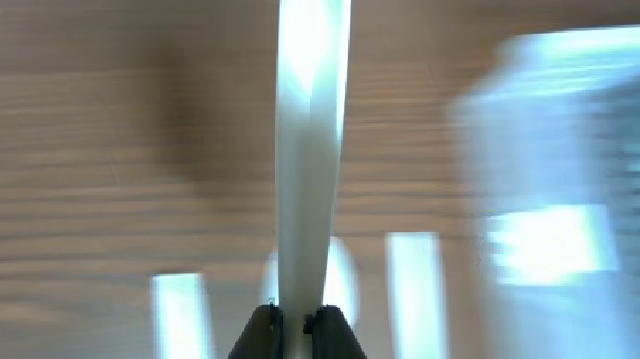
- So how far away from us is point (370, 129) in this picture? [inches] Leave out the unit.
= 12.0
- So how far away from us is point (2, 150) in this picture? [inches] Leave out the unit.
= 9.9
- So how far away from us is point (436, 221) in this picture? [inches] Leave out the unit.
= 12.1
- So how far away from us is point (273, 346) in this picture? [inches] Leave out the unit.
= 3.0
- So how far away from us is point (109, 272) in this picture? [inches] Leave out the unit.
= 10.1
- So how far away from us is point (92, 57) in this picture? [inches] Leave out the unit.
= 10.6
